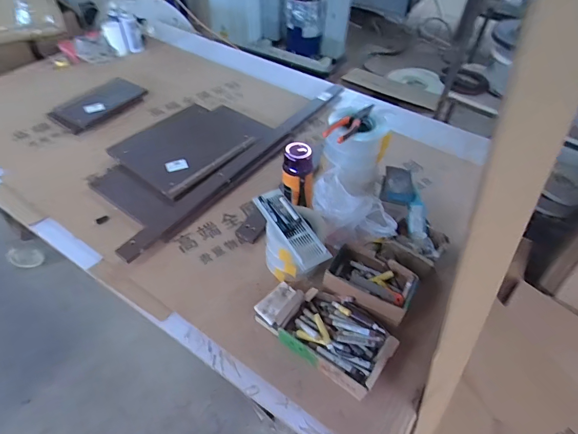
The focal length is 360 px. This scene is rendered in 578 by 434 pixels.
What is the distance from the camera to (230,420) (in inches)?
48.01

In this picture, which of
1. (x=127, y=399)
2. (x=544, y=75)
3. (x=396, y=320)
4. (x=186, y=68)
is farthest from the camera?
(x=186, y=68)

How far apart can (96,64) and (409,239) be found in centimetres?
157.4

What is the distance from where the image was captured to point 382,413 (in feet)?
2.406

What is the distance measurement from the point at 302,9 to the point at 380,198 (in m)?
2.149

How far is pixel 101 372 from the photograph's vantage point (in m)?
1.304

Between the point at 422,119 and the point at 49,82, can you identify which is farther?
the point at 49,82

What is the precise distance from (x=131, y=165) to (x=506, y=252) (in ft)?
3.498

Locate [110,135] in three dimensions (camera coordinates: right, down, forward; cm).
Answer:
(-61.2, -28.1, 124.6)

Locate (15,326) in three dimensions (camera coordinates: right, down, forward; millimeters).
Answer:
(-1115, 443, 1476)

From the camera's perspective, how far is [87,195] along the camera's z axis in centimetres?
108.1

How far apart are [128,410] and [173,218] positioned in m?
0.709

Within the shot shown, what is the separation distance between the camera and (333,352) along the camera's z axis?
2.458 ft

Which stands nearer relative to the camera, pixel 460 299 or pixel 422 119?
pixel 460 299

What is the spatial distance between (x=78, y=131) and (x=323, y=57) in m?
1.917

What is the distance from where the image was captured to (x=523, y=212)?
0.712 metres

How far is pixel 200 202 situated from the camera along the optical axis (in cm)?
105.8

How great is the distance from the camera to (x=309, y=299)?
825 mm

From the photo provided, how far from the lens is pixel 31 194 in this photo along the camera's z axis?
1.075 metres

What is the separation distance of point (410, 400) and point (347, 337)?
0.603ft

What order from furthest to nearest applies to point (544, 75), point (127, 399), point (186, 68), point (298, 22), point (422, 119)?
point (298, 22)
point (186, 68)
point (422, 119)
point (127, 399)
point (544, 75)

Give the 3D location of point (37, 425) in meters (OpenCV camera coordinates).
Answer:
(-0.843, 0.697, 1.213)

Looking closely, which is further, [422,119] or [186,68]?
[186,68]
